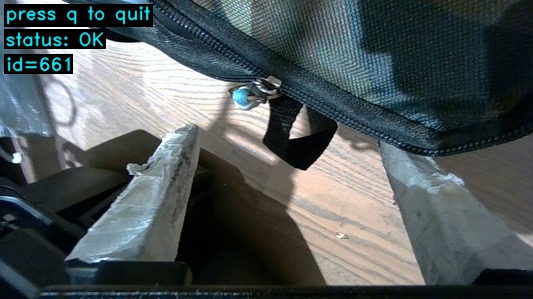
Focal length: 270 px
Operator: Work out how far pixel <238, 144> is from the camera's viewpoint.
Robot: 35 centimetres
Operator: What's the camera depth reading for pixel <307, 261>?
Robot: 39 centimetres
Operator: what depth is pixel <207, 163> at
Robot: 38 centimetres
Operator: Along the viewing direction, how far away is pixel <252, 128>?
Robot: 33 centimetres
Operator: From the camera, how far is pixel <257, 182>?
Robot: 36 centimetres
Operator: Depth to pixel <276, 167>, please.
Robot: 34 centimetres
